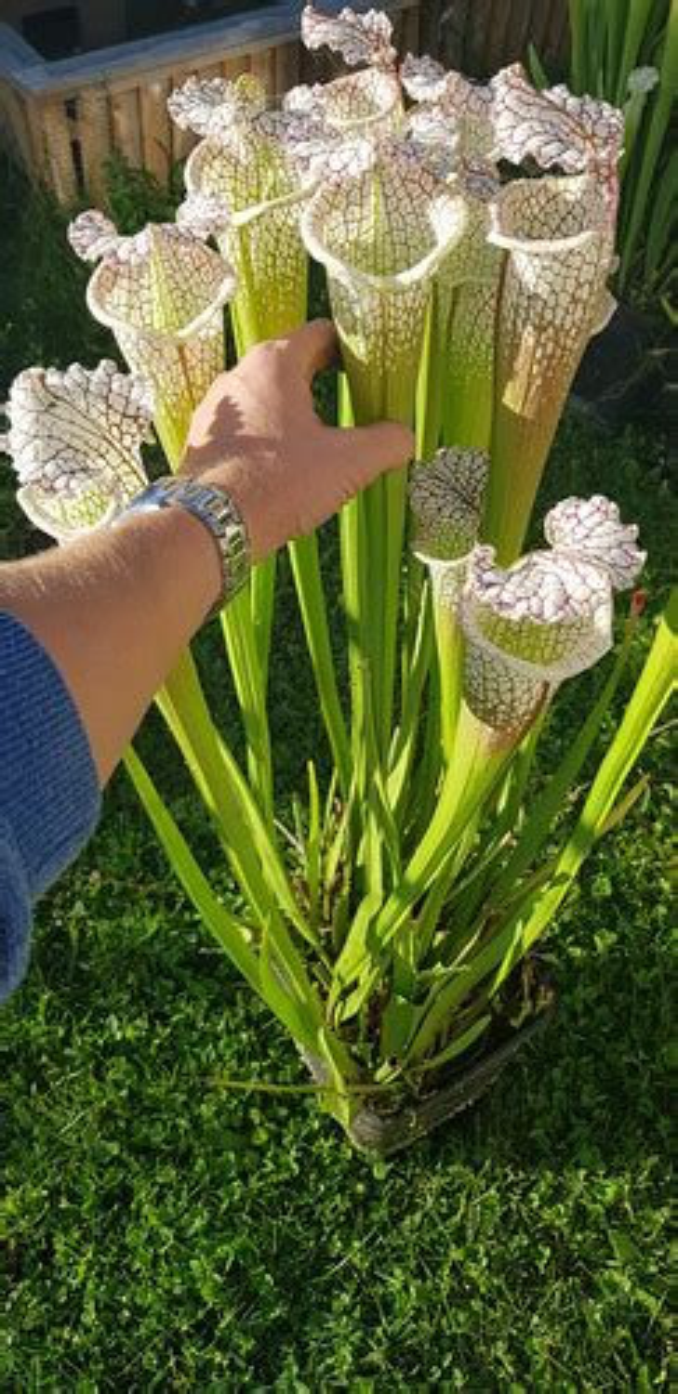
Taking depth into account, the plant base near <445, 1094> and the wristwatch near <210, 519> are 0.63 metres apart.
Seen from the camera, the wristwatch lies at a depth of 1.16 metres.
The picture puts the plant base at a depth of 1.62 metres.
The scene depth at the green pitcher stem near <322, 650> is 1.40 metres.
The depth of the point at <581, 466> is 2.29 metres.
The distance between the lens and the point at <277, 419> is 1.19 metres.
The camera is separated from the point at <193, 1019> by 1.77 metres.
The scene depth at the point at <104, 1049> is 1.76 metres.
